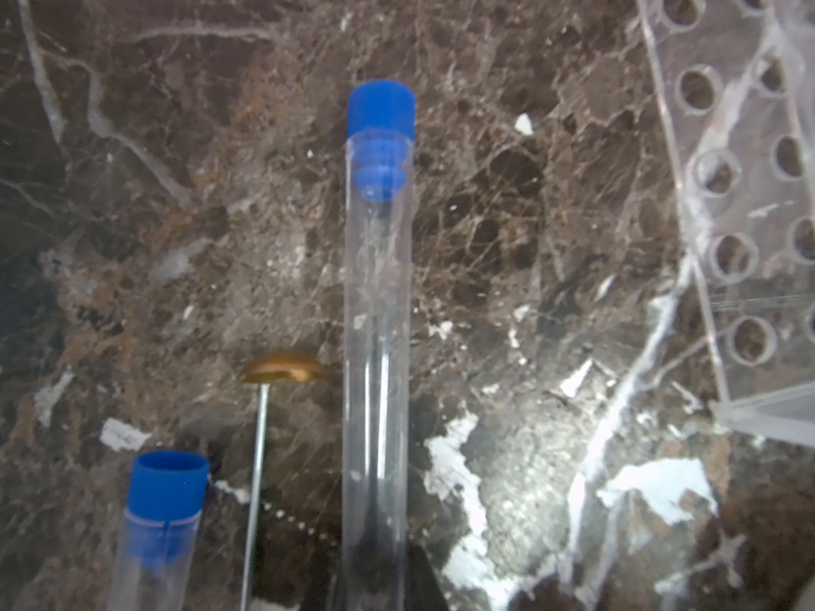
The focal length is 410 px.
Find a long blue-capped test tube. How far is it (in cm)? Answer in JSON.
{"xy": [171, 475], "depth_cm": 8.4}
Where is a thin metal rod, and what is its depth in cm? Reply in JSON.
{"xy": [263, 392], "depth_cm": 9.8}
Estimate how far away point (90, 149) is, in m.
0.10
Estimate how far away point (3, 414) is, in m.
0.10
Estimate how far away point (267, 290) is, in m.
0.10
